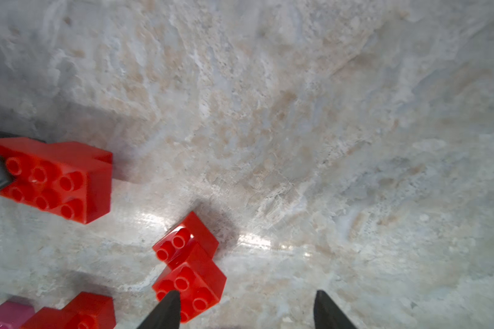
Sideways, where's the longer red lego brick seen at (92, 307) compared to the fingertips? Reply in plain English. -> The arm's lateral step to align the jaws with the longer red lego brick seen at (92, 307) is 13.6 centimetres to the left.
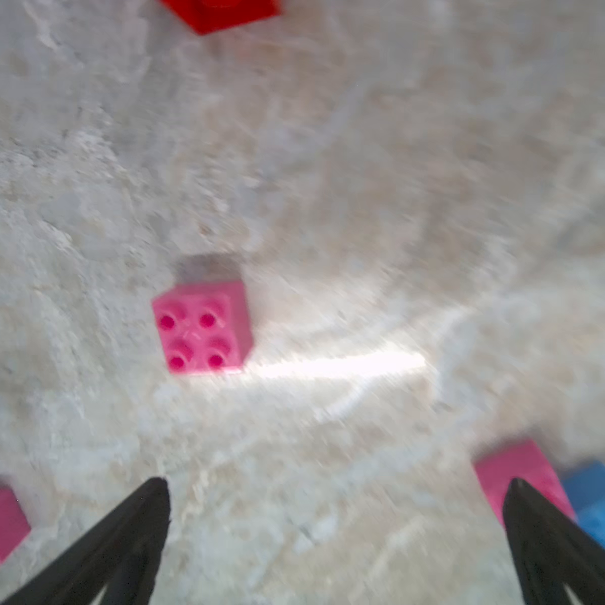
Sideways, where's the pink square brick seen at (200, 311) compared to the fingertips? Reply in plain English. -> The arm's lateral step to align the jaws with the pink square brick seen at (200, 311) is 5.4 centimetres to the left.
